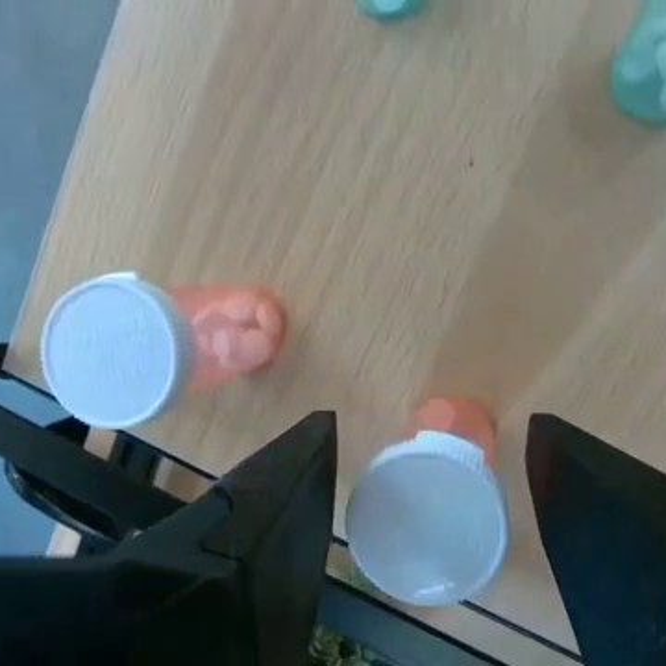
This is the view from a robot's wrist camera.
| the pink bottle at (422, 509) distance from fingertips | 1.8 cm |
